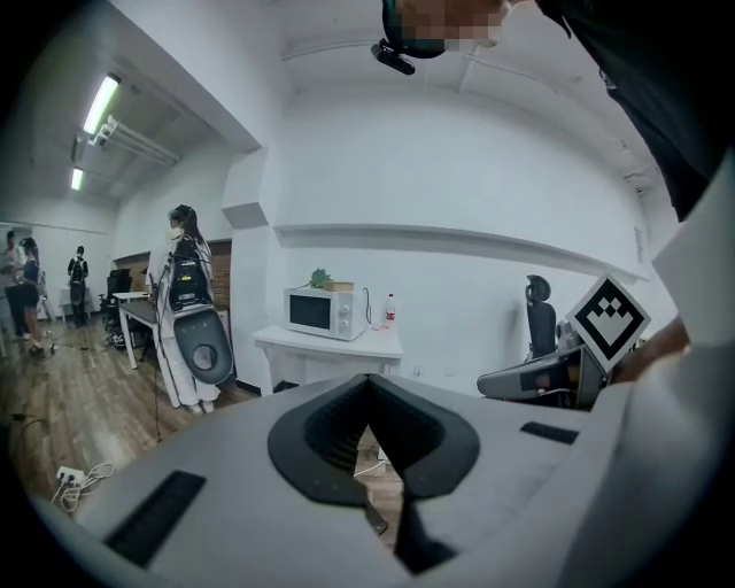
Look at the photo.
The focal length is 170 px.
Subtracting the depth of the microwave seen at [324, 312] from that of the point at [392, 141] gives 23 cm.
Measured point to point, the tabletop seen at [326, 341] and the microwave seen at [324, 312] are 15 cm apart.
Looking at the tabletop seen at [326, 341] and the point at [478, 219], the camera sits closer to the tabletop seen at [326, 341].
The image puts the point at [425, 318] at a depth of 130 cm.
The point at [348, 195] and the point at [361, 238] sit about 33 cm from each other.
